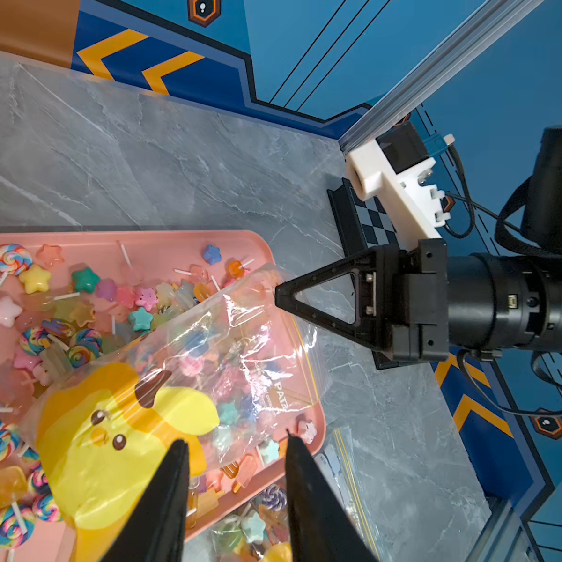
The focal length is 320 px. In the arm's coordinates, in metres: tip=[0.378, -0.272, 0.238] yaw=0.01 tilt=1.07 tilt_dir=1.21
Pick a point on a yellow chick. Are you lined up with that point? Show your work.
Yellow chick: at (113, 422)
Where the gripper would land if lowered straight down: (137, 454)
Offset right in the picture ≈ -0.015 m
Offset up in the picture ≈ 0.014 m
Picture right, in the arm's axes = (cos(yaw), sin(yaw)) = (cos(0.01), sin(0.01)) = (1.000, 0.010)
Picture up, in the arm's axes = (-sin(yaw), cos(yaw)) = (-0.010, 1.000)
Move = offset right × picture right + offset up × picture up = -0.015 × (1.000, 0.010) + 0.014 × (-0.010, 1.000) = (-0.015, 0.014) m
New position = tip + move = (0.378, -0.272) + (-0.015, 0.014) = (0.363, -0.258) m
Length of the move = √((-0.015)² + 0.014²) = 0.021 m
Lined up (within 0.02 m)? 0.021 ≥ 0.02, so no
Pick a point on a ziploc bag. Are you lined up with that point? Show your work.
Ziploc bag: at (219, 377)
Where the gripper would land if lowered straight down: (137, 454)
Offset right in the picture ≈ 0.045 m
Offset up in the picture ≈ 0.042 m
Picture right, in the arm's axes = (cos(yaw), sin(yaw)) = (cos(0.01), sin(0.01)) = (1.000, 0.010)
Picture up, in the arm's axes = (-sin(yaw), cos(yaw)) = (-0.010, 1.000)
Move = offset right × picture right + offset up × picture up = 0.045 × (1.000, 0.010) + 0.042 × (-0.010, 1.000) = (0.045, 0.042) m
New position = tip + move = (0.378, -0.272) + (0.045, 0.042) = (0.423, -0.230) m
Length of the move = √(0.045² + 0.042²) = 0.062 m
Lined up (within 0.02 m)? 0.062 ≥ 0.02, so no
